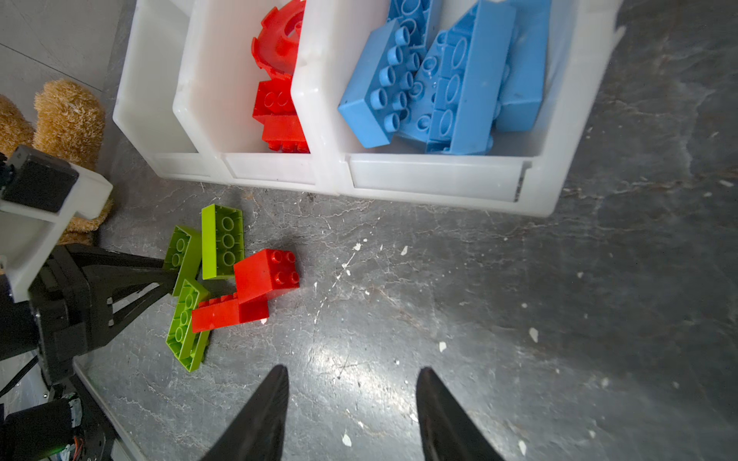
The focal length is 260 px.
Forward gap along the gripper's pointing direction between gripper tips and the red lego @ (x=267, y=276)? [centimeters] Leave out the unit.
9.8
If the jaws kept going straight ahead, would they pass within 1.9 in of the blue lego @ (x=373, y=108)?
no
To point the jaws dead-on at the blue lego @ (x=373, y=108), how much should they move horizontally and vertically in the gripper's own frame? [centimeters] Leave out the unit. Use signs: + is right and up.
(0.7, 8.1)
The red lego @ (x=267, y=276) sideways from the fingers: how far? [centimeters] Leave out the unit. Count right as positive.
-7.0
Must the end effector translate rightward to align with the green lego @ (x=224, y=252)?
no
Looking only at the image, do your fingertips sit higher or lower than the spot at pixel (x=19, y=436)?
higher
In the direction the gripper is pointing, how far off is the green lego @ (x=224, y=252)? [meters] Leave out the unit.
0.143
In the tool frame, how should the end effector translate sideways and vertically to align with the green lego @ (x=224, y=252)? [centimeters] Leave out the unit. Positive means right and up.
(-12.5, -3.5)
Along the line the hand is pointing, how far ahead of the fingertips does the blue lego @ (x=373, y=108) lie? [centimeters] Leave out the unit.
8.8
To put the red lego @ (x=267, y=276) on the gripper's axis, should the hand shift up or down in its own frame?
down
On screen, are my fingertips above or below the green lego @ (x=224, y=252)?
below
